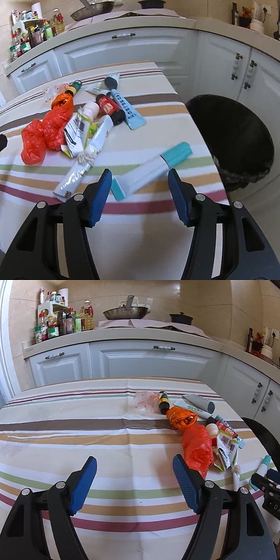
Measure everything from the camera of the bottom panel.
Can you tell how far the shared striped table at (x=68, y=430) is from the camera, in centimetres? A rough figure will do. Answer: 22 cm
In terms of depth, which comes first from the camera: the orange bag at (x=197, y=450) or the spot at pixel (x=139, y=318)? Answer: The orange bag at (x=197, y=450)
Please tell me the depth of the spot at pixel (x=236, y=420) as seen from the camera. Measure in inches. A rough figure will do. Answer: 11 in
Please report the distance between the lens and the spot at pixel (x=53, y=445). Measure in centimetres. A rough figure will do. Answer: 19 cm
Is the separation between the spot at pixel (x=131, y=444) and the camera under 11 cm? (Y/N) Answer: N
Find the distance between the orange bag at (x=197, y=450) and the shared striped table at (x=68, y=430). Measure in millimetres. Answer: 213 mm
